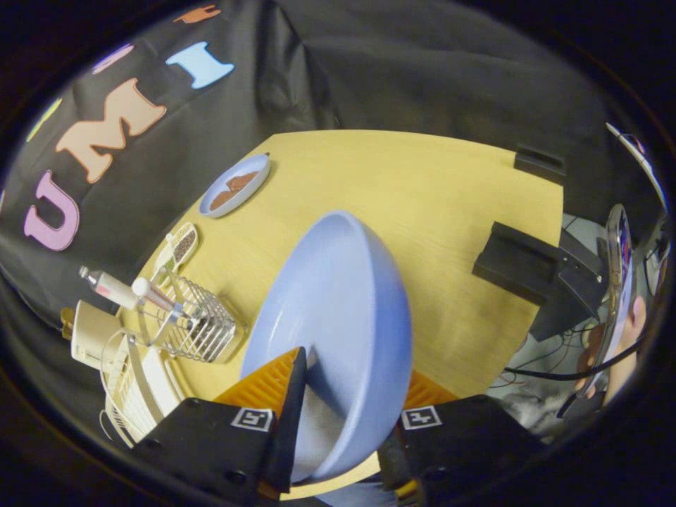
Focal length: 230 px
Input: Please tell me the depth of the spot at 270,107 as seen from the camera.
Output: 67.1 cm or so.
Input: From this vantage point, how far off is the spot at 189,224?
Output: 48.2 cm.
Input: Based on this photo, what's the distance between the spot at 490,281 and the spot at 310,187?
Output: Around 32.3 cm, point to point.
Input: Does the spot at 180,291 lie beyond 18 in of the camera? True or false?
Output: False.
